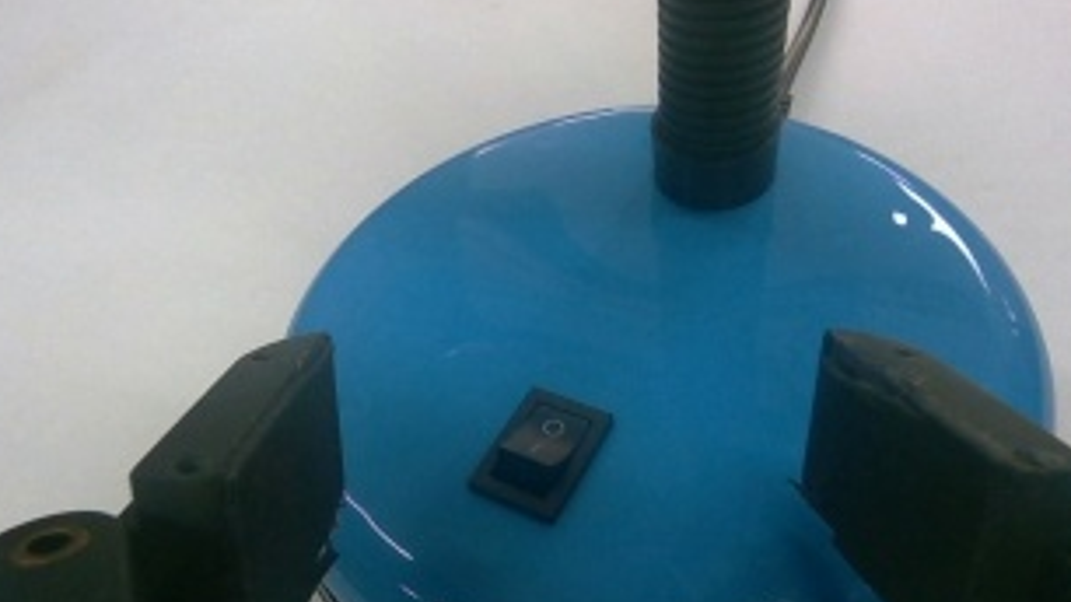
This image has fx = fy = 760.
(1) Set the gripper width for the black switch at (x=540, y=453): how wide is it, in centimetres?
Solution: 1.4 centimetres
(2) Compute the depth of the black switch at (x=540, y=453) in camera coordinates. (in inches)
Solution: 4.7 inches
